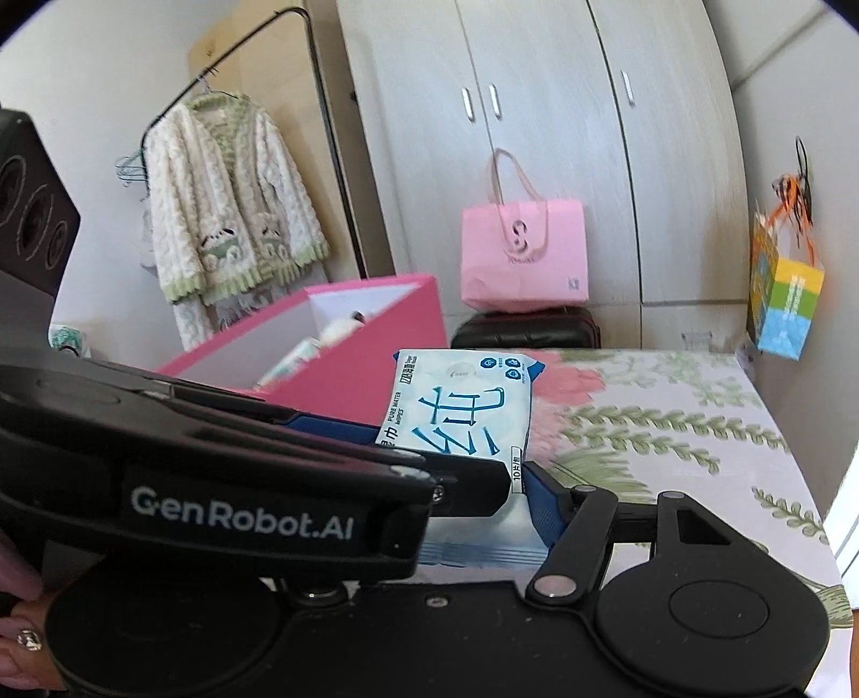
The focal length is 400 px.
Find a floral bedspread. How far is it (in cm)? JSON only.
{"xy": [639, 425], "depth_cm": 30.5}
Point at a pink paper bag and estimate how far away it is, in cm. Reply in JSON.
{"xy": [523, 253], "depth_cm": 90.8}
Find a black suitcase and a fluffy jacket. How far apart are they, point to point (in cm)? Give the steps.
Black suitcase: pixel (559, 328), depth ~ 88.6 cm
Fluffy jacket: pixel (234, 216), depth ~ 96.4 cm
Offset across the image ~ 92.1 cm
Depth offset = 96.4 - 88.6 = 7.8 cm
Distance = sqrt(offset across the image**2 + depth offset**2) = sqrt(92.1**2 + 7.8**2) = 92.4 cm
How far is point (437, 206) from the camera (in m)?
1.032
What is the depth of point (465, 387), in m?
0.163
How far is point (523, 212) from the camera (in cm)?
90.2
